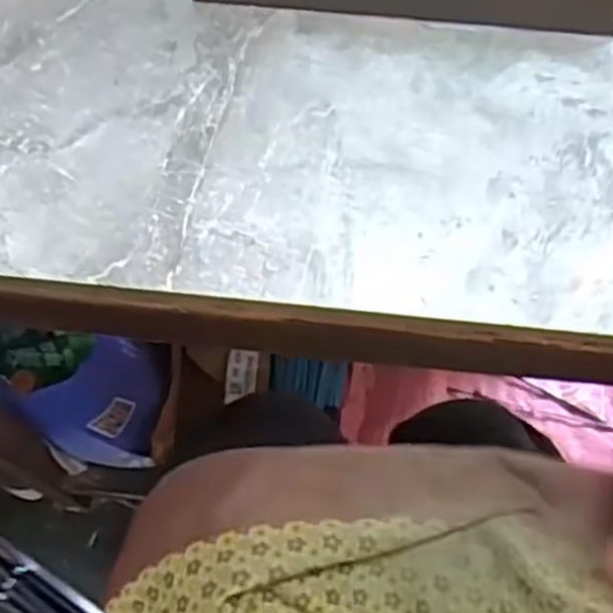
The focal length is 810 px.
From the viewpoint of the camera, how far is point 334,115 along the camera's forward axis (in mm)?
386

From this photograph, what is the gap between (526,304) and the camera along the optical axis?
345 mm

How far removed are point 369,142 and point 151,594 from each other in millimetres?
278

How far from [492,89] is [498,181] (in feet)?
0.178

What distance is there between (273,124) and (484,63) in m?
0.112

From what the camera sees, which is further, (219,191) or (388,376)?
(388,376)

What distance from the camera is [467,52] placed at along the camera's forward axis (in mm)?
406

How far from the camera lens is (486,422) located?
1.773ft

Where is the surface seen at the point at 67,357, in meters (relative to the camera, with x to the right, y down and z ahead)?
(-0.280, 0.060, 0.951)

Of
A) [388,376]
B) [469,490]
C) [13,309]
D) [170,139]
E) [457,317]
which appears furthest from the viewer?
[388,376]

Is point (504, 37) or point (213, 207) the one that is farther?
point (504, 37)

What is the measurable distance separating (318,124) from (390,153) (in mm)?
38

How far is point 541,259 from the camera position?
35.4cm

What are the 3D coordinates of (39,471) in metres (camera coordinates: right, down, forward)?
(-0.296, 0.184, 0.904)

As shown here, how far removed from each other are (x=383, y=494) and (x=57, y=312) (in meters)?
0.635

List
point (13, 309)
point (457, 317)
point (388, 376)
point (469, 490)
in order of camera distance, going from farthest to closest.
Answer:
point (388, 376) → point (13, 309) → point (469, 490) → point (457, 317)

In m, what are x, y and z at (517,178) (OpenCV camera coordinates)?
(0.098, -0.060, 0.372)

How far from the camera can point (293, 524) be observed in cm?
44.0

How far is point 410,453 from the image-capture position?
0.477 meters

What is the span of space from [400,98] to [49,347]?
0.672 meters

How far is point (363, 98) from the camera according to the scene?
15.36 inches

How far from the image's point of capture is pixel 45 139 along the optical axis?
38.0cm

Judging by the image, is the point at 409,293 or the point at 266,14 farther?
the point at 266,14
